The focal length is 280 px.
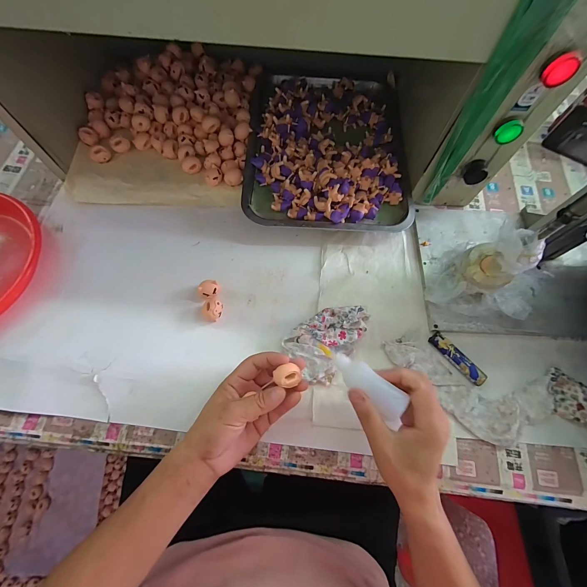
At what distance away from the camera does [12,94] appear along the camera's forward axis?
34.4 centimetres

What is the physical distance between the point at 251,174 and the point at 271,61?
0.903 feet

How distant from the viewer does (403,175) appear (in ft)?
1.516

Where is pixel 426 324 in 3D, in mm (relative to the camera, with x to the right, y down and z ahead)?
(185, 42, 390)

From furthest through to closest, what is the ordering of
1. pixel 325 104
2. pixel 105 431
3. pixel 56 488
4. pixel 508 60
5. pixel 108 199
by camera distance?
pixel 56 488
pixel 325 104
pixel 108 199
pixel 105 431
pixel 508 60

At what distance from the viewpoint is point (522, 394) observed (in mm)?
356

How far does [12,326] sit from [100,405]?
0.162 m

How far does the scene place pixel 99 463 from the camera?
2.663ft

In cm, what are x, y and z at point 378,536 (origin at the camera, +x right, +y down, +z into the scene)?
(13.4, 38.3, 44.4)

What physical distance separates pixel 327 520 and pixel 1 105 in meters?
0.734

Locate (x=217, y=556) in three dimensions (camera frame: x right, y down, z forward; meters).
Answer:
(-0.089, 0.311, 0.333)

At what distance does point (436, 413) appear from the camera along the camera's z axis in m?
0.258

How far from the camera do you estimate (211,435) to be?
0.275m

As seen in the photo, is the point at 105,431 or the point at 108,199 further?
the point at 108,199

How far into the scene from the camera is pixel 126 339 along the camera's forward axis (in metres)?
0.362

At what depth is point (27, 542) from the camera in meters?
0.697

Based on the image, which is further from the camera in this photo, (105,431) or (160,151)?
(160,151)

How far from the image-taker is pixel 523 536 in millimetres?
478

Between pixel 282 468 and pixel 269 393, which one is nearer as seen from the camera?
pixel 269 393

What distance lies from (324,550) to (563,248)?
0.521 metres

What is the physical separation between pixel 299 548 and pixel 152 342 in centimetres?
30.6

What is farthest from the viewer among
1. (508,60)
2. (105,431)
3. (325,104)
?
(325,104)

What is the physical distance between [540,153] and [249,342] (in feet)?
2.065
